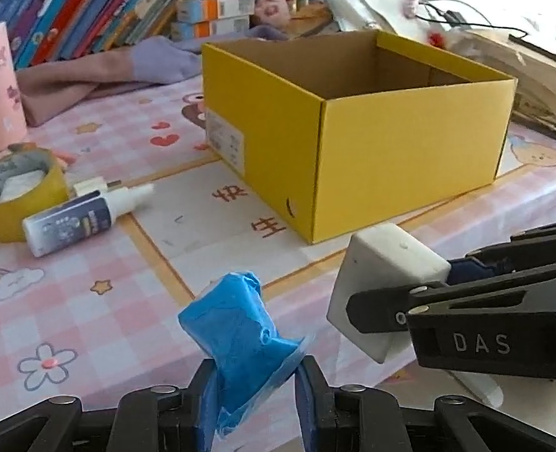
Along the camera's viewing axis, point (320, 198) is 33 centimeters out.
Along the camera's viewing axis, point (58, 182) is 36 centimeters out.
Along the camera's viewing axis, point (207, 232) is 37 centimeters out.
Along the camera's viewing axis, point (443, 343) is 12 centimeters out.
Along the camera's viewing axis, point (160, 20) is 79 centimeters out.
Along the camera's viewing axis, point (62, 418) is 8 centimeters out.
